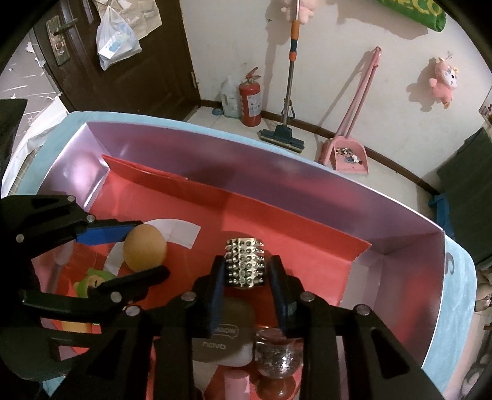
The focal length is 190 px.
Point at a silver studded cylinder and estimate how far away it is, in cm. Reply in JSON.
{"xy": [245, 256], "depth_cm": 11.1}
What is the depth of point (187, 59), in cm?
87.4
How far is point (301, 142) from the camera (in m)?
1.025
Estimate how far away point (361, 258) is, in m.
0.129
